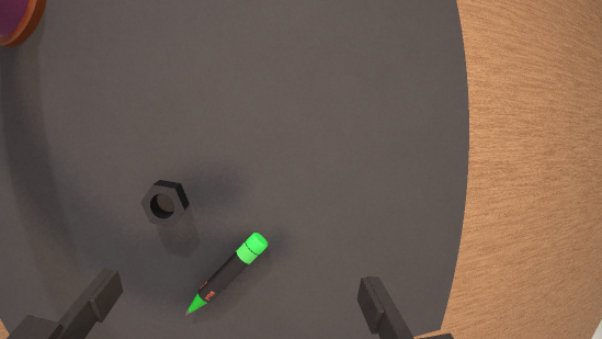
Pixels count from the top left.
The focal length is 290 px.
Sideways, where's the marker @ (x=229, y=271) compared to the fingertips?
2.4 cm to the left.

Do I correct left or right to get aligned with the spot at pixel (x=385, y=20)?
Right.

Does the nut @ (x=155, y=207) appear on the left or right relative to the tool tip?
Left.

